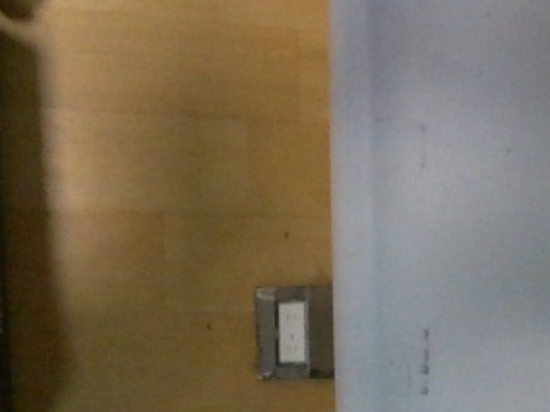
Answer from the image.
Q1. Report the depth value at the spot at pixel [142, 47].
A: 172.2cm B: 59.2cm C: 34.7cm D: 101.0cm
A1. D

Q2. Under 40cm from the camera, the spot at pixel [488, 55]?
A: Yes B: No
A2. A

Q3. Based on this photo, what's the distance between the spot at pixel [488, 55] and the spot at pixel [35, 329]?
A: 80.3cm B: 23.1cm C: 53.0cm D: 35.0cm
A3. A

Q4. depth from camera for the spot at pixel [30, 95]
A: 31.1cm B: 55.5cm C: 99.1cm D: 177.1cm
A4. C

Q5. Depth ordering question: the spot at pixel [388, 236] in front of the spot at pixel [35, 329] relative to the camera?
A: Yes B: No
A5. A

